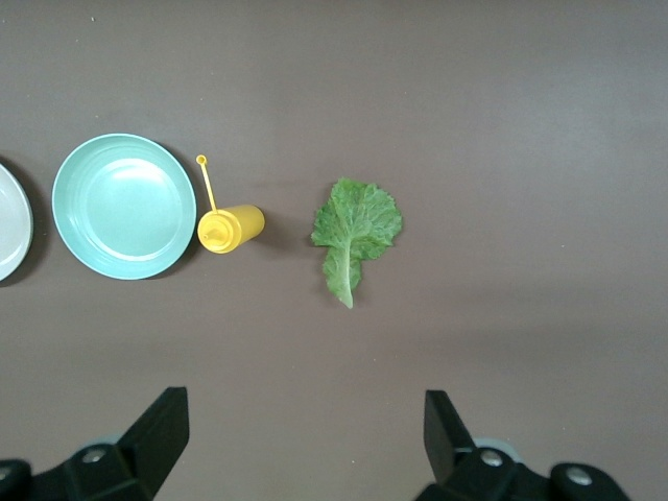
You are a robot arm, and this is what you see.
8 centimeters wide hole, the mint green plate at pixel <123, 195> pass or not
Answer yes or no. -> No
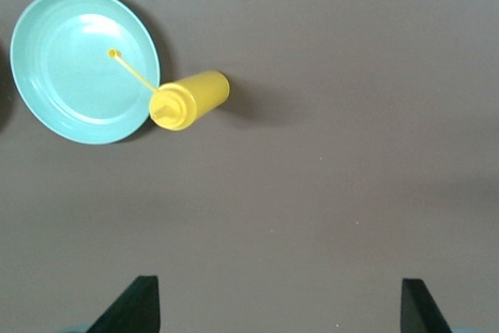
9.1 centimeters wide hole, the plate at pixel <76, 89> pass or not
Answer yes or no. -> No
